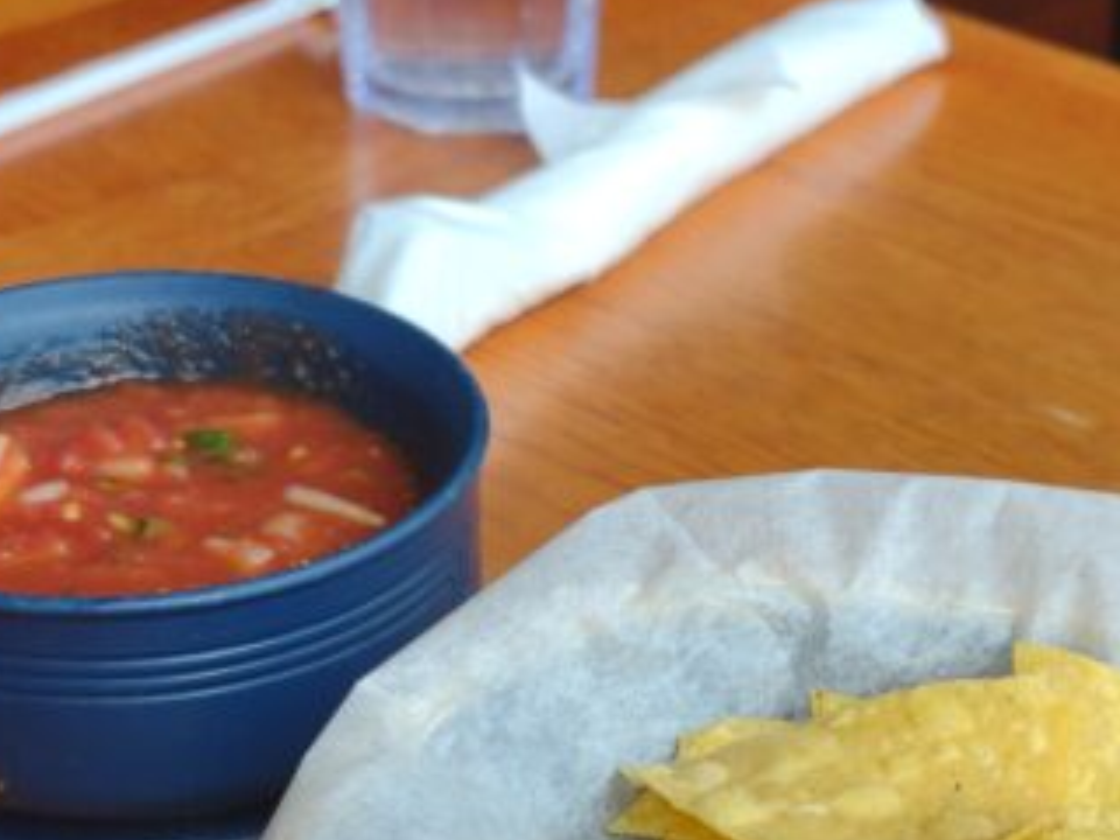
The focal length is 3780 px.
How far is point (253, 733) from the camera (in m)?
0.558
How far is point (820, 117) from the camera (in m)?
0.814
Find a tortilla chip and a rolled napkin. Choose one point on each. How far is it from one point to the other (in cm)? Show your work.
Tortilla chip: at (967, 782), depth ≈ 53.4 cm
Rolled napkin: at (635, 159), depth ≈ 75.7 cm
Difference across the image ≈ 13.1 cm
Depth difference = 75.7 - 53.4 = 22.3 cm
Straight-line distance = sqrt(difference across the image^2 + depth difference^2) = sqrt(13.1^2 + 22.3^2) = 25.9 cm
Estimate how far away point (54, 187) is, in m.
0.780
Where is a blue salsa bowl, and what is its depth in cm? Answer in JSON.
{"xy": [106, 677], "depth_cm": 54.5}
